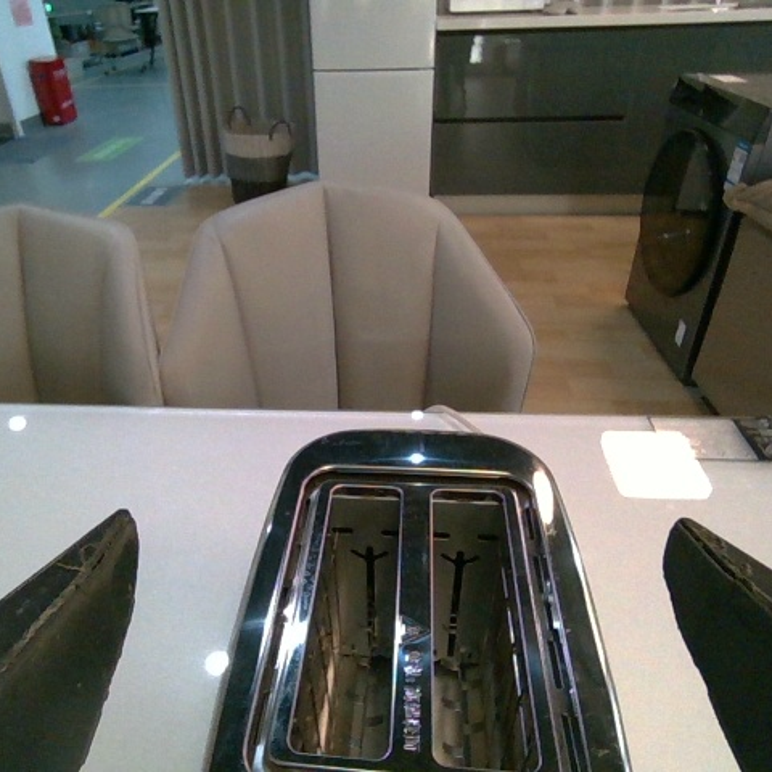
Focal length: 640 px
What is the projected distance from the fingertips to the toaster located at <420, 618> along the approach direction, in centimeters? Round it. 11 cm
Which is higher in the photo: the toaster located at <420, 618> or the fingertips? the fingertips
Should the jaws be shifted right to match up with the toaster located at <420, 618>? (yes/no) yes
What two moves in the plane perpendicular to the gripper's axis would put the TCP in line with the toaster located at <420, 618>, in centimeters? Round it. right: 2 cm and down: 15 cm
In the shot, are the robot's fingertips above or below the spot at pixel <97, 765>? above
